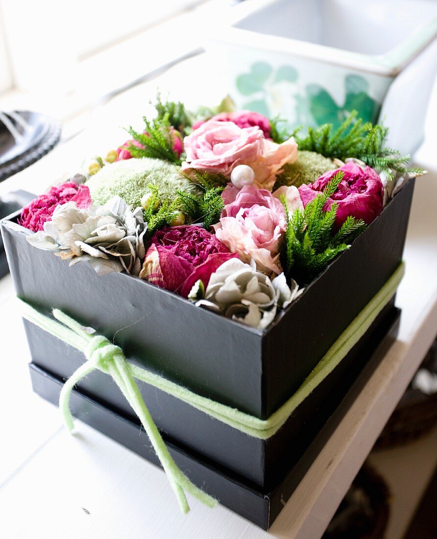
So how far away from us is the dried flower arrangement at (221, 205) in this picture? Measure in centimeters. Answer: The depth is 41.7 cm.
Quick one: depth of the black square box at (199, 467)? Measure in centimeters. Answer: 41.7 cm or so.
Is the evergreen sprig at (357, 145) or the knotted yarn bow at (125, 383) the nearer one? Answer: Should be the knotted yarn bow.
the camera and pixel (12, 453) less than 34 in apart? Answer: Yes.
